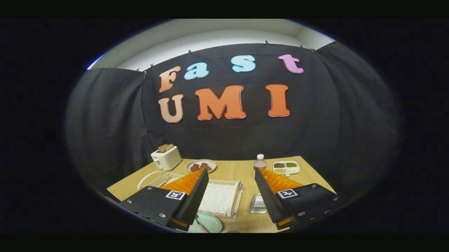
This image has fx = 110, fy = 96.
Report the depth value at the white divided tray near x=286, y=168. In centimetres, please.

56.7 cm

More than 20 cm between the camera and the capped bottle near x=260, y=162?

Yes

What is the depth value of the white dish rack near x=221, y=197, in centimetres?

40.4 cm

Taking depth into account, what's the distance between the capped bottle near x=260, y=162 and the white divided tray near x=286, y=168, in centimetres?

21.9 cm

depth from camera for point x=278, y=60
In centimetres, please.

60.7 cm

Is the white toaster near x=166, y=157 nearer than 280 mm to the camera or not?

No

